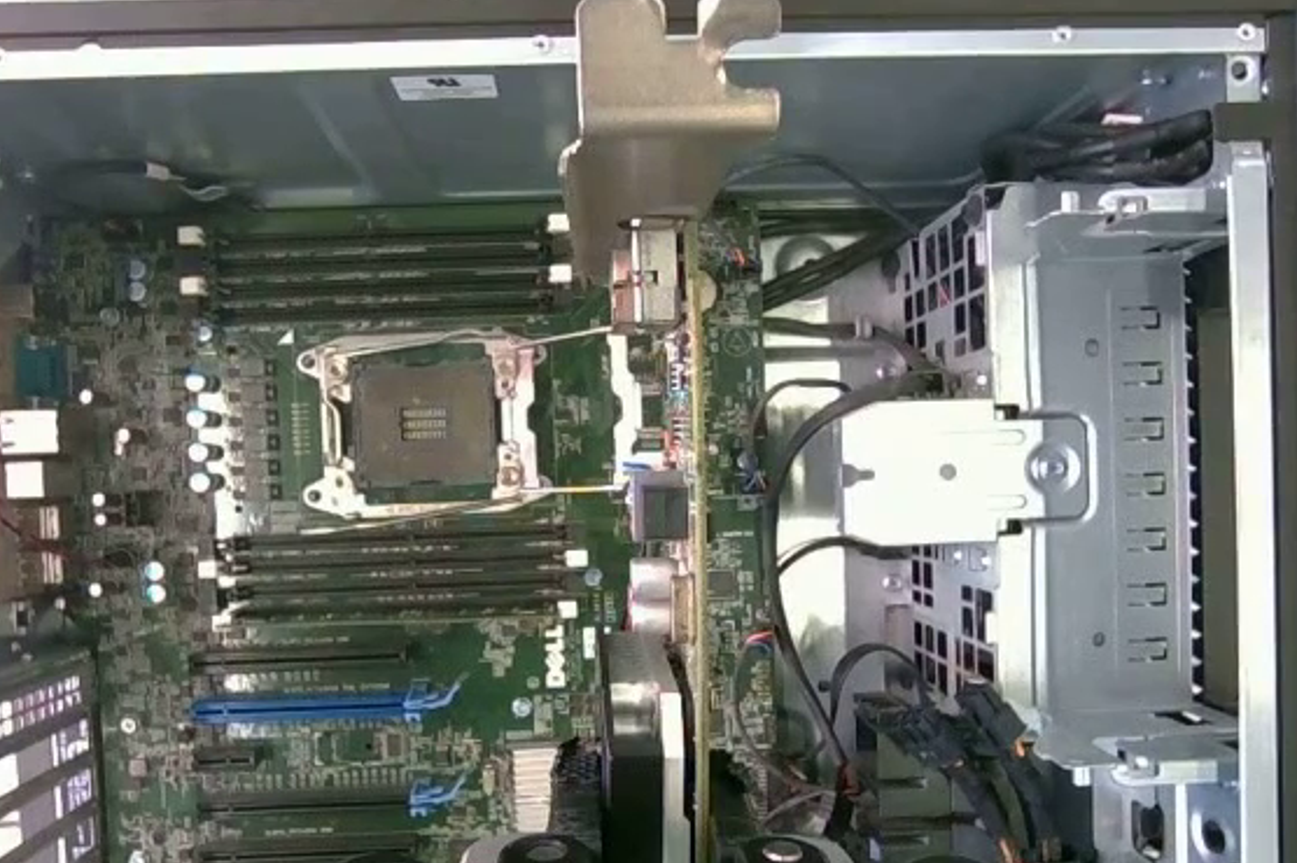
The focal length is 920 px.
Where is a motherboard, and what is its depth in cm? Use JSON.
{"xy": [367, 472], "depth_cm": 38.2}
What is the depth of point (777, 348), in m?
0.399
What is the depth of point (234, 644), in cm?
38.4
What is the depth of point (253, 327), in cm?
38.1
